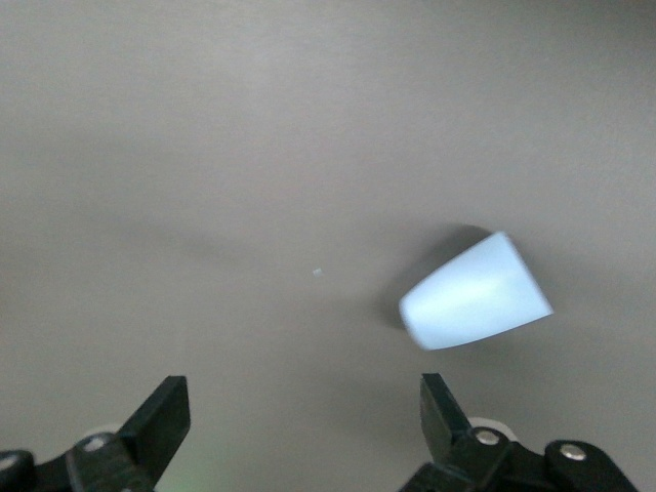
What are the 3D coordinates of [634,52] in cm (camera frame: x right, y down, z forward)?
(23.7, -15.4, 30.8)

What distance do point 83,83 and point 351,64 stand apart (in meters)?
0.256

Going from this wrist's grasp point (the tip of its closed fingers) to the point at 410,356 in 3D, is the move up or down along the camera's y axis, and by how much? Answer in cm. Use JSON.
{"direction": "down", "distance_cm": 4.6}

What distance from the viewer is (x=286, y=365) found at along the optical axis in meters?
0.432

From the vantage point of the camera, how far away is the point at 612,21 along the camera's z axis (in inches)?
11.96

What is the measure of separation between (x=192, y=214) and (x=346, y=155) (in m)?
0.166

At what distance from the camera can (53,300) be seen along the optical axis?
1.482 feet

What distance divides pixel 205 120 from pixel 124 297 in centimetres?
21.7

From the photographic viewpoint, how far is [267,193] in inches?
15.03

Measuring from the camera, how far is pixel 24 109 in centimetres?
39.1

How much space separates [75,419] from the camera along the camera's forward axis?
1.631 feet

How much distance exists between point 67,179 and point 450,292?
0.395 metres

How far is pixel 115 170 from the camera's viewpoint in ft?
1.300

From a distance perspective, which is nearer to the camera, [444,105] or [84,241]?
[444,105]

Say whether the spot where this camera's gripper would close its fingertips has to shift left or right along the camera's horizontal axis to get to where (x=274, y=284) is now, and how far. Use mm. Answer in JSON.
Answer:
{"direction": "left", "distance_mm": 48}

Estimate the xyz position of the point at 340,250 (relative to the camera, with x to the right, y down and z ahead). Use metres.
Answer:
(0.009, 0.000, 0.387)

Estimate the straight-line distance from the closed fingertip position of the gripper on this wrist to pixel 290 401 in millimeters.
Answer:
301

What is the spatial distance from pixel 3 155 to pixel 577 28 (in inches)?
21.53

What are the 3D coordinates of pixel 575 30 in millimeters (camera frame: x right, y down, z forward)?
(192, -173, 309)

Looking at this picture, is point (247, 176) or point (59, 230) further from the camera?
point (59, 230)

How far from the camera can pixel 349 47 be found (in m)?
0.335

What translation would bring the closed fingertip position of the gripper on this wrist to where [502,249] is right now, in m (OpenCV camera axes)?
(0.144, -0.063, 0.145)

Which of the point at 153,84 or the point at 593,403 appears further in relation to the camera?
the point at 593,403

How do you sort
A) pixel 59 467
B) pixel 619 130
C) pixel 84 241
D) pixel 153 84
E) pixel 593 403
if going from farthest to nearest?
pixel 84 241, pixel 593 403, pixel 153 84, pixel 619 130, pixel 59 467

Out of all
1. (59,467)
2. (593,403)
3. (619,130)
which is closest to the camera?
(59,467)

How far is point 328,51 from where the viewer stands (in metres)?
0.339

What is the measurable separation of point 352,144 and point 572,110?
0.184 meters
